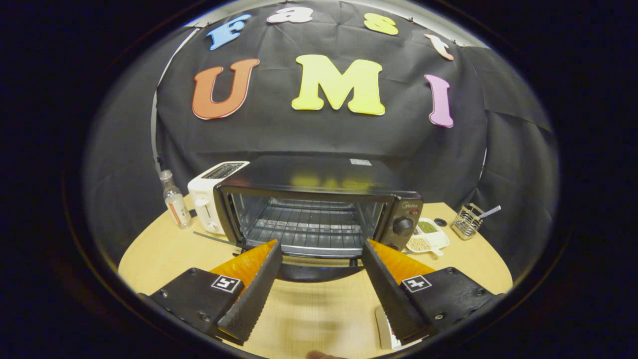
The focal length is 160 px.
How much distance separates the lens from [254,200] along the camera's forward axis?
0.33 m

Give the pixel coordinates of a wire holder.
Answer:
(467, 222)

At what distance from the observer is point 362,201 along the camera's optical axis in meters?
0.21

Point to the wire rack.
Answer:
[306,224]

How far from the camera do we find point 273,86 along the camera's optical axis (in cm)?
45.7

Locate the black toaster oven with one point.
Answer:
[319,204]

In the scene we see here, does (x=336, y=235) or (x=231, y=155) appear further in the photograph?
(x=231, y=155)

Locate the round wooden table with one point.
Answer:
(309,314)

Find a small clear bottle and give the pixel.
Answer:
(175, 199)

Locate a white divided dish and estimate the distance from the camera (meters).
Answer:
(429, 238), 0.338 meters

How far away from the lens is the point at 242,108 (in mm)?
471

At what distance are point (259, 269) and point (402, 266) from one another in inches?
3.95

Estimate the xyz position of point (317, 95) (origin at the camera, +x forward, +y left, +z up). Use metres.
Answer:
(0.486, 0.022, 0.349)

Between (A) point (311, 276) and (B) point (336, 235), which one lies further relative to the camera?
(B) point (336, 235)

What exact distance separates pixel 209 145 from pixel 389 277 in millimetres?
685

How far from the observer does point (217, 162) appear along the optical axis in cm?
52.4

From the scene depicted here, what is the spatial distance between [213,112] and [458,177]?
47.49 inches

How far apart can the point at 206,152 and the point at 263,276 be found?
0.63m

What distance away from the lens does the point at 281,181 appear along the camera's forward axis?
236 millimetres

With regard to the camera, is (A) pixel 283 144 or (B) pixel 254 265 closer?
(B) pixel 254 265

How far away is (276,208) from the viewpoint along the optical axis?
0.41 metres

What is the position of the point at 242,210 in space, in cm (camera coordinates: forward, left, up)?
(27.1, 15.2, -6.2)

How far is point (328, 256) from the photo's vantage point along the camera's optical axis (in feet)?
0.92
